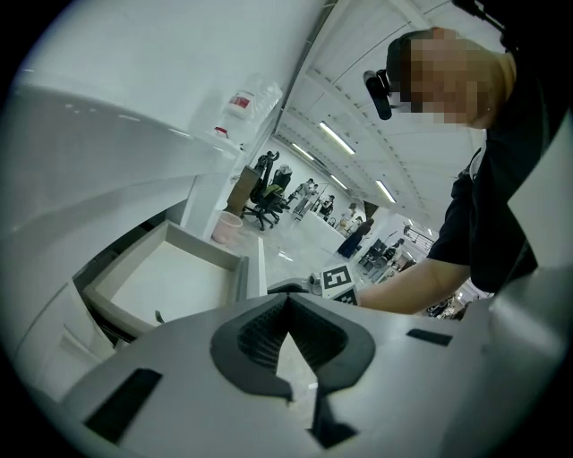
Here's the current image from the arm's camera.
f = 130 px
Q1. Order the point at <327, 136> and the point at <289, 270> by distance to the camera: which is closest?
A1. The point at <289, 270>

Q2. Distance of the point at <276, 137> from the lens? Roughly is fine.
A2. 4.8 meters

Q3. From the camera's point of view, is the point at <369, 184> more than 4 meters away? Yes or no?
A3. Yes

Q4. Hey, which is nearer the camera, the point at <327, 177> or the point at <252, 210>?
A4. The point at <252, 210>

